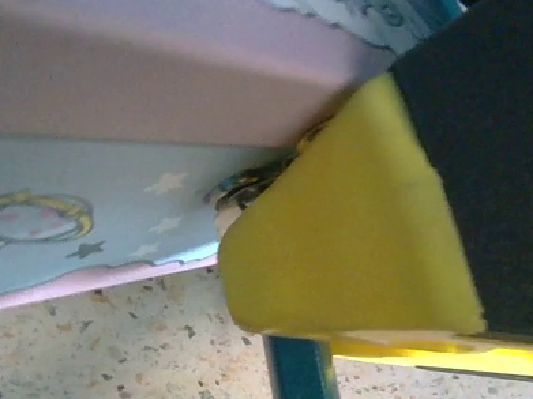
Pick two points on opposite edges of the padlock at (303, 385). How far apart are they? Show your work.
Real size ≈ 1.1 cm
Edge pixels: (273, 391), (336, 379)
Size in pixels = √((336 − 273)² + (391 − 379)²) = 64 px
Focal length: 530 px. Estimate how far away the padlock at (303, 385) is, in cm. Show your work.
Depth = focal length × real size / size in pixels = 530 × 1.1 / 64 = 9.1 cm
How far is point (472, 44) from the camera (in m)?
0.06
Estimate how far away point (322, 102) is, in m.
0.08
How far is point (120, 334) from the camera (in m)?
0.13
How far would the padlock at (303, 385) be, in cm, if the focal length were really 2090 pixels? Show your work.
Depth = focal length × real size / size in pixels = 2090 × 1.1 / 64 = 35.9 cm
